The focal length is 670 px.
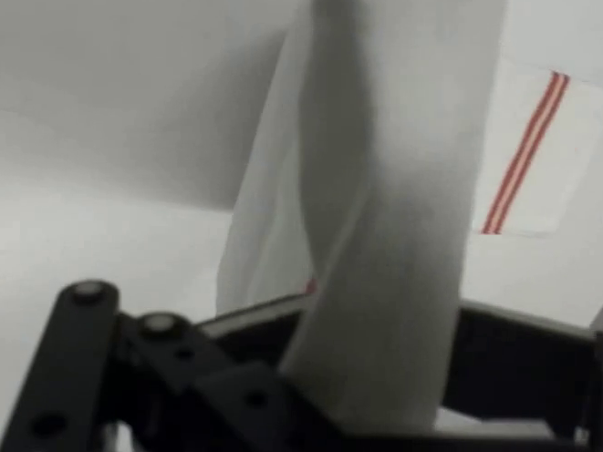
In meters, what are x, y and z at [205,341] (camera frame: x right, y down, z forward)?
(-0.017, 0.020, 0.114)

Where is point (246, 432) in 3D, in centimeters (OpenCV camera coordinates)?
(-0.7, 2.6, 8.6)

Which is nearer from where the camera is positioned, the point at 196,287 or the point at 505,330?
the point at 505,330

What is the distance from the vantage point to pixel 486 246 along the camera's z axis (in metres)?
0.619

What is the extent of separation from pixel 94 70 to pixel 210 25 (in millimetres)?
71

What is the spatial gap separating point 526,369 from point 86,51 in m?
0.281

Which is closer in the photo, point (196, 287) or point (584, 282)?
point (196, 287)

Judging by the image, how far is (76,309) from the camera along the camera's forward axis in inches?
4.85

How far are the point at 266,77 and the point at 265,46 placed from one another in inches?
0.72

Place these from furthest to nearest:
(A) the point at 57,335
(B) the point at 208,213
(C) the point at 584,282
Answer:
1. (C) the point at 584,282
2. (B) the point at 208,213
3. (A) the point at 57,335

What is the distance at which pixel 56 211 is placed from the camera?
1.208 ft

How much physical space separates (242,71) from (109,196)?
0.108 m

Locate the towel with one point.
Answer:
(430,89)

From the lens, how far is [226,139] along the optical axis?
0.407m

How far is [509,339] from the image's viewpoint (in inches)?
5.42

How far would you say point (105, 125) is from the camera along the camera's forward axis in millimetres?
361

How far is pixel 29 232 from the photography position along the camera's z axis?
365 mm

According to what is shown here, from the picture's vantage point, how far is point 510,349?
5.43 inches
